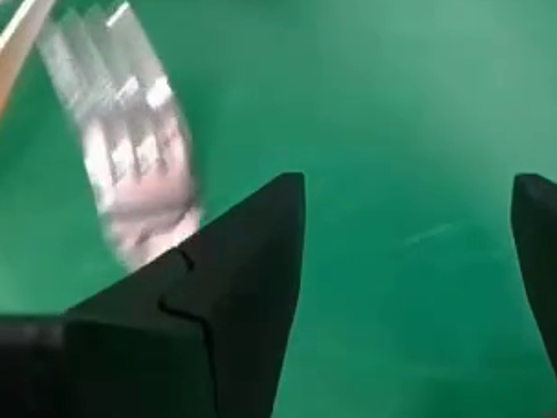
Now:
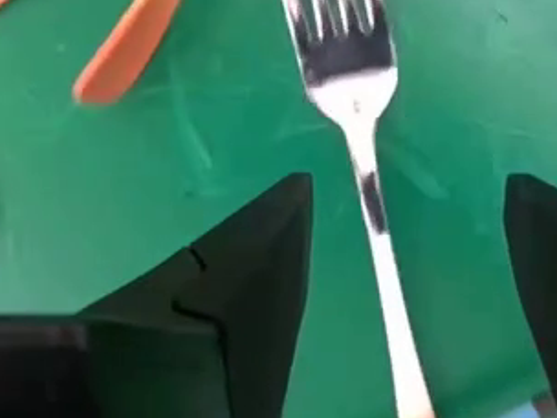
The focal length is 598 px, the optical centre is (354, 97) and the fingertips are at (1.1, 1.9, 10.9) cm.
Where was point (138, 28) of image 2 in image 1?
out of view
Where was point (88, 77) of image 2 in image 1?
out of view
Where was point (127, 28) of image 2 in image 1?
out of view
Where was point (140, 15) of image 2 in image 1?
out of view
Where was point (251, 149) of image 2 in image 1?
[56, 282]
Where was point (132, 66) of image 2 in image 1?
out of view
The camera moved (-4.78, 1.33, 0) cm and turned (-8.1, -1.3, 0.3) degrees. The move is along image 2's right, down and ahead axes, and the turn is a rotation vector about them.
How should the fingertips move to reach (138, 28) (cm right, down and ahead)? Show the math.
Match in image 1: out of view, so can't triangulate
Depth ~ 15.5 cm
Right of the camera = (x - centre x) * depth / focal length = (138 - 354) * 15.5 / 598 = -5.6 cm
Down from the camera = (y - centre y) * depth / focal length = (28 - 97) * 15.5 / 598 = -1.8 cm
Offset = (right, down, depth) - fingertips = (-5.6, -1.8, 15.5) - (1.1, 1.9, 10.9) = (-6.7, -3.7, 4.6) cm
Between the fingers? no
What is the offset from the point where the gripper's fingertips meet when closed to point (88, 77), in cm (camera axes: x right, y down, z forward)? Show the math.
Match in image 1: out of view, so can't triangulate
Depth ~ 15.4 cm
Right of the camera = (x - centre x) * depth / focal length = (88 - 354) * 15.4 / 598 = -6.9 cm
Down from the camera = (y - centre y) * depth / focal length = (77 - 97) * 15.4 / 598 = -0.5 cm
Offset = (right, down, depth) - fingertips = (-6.9, -0.5, 15.4) - (1.1, 1.9, 10.9) = (-8.0, -2.4, 4.5) cm
Between the fingers? no
